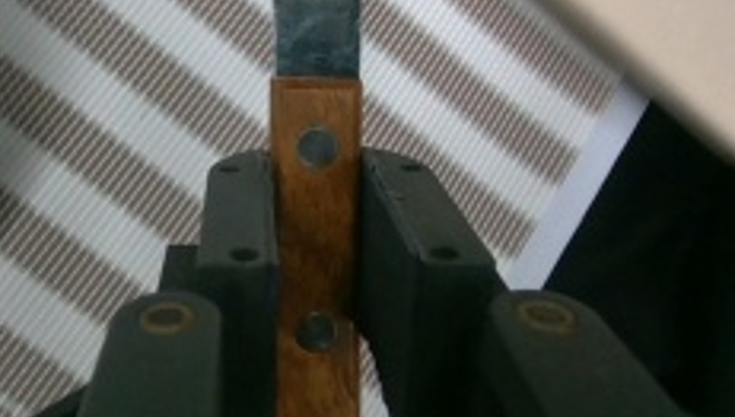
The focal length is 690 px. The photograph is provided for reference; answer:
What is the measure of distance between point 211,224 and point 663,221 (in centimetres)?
15.7

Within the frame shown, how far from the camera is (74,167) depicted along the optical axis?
140 millimetres

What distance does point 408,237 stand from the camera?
0.257ft

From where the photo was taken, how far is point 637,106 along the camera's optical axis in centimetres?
19.7

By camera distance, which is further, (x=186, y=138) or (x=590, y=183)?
(x=590, y=183)

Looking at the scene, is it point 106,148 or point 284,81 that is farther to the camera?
point 106,148

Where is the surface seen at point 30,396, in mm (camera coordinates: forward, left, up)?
(133, 68, -38)

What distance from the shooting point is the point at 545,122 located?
18.7 centimetres

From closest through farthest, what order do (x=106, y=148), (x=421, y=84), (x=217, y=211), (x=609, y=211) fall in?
(x=217, y=211) < (x=106, y=148) < (x=421, y=84) < (x=609, y=211)

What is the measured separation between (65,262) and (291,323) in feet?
0.228

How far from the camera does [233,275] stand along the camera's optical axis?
0.070 meters

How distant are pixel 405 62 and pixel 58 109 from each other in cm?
8.4

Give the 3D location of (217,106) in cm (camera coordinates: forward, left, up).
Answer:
(15.3, 3.4, 2.3)

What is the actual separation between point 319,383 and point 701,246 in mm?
149

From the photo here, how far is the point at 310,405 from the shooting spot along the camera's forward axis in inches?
3.68

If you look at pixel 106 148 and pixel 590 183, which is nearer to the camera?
pixel 106 148

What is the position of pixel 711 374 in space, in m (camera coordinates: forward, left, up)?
(0.210, -0.093, -0.045)

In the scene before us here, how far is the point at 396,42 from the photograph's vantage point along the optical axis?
0.172m

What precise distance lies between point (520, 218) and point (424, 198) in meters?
0.099

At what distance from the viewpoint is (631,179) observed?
7.72 inches

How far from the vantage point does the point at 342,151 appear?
0.090 metres

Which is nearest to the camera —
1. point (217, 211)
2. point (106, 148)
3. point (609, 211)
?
point (217, 211)

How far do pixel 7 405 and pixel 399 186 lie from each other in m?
0.097
